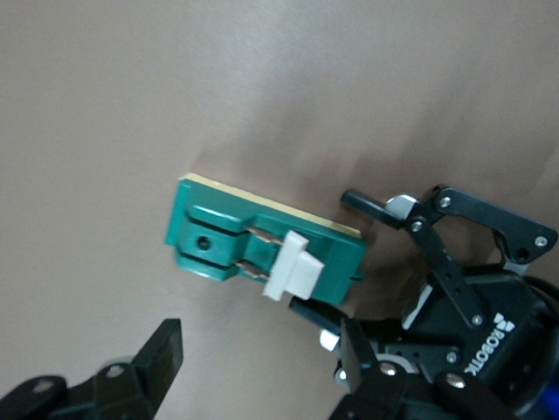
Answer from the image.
- quick check: the switch @ (263, 237) or the point at (58, 276) closer to cam? Answer in JSON.
- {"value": "switch @ (263, 237)"}
- quick check: the point at (100, 351) or the point at (442, 102) closer to cam? Answer in JSON.
- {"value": "point at (442, 102)"}
- quick check: the point at (478, 290) or the point at (493, 170) closer to cam? Answer in JSON.
- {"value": "point at (478, 290)"}
- quick check: the point at (458, 91) or the point at (176, 370) closer to cam? Answer in JSON.
- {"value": "point at (176, 370)"}
